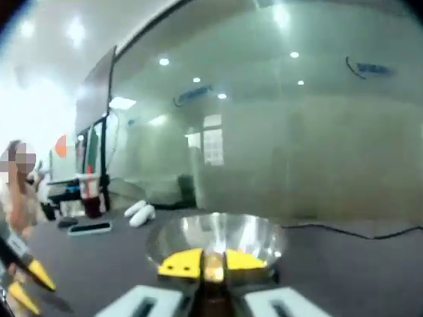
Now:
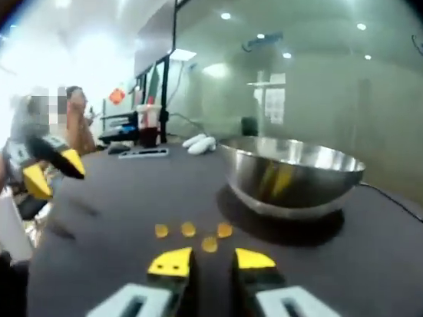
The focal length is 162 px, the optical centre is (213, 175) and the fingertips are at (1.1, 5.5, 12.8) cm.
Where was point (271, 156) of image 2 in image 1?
[197, 239]
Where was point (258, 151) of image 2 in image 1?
[184, 234]
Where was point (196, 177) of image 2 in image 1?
[140, 250]
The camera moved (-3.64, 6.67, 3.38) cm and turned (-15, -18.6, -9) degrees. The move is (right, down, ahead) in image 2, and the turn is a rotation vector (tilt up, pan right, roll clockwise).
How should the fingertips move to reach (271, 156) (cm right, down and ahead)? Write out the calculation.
In image 1: (197, 239)
Lens distortion: too large to triangulate
Depth ≈ 26.3 cm
Right of the camera ≈ 9.9 cm
Down from the camera ≈ -3.4 cm
From the fingertips = (right, down, depth) - fingertips = (9.9, -3.4, 26.3) - (1.1, 5.5, 12.8) = (8.8, -8.9, 13.5) cm
Between the fingers? no
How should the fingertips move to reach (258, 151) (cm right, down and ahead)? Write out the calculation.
In image 1: (184, 234)
Lens distortion: too large to triangulate
Depth ≈ 25.9 cm
Right of the camera ≈ 7.5 cm
Down from the camera ≈ -4.0 cm
From the fingertips = (right, down, depth) - fingertips = (7.5, -4.0, 25.9) - (1.1, 5.5, 12.8) = (6.4, -9.5, 13.1) cm
Between the fingers? no
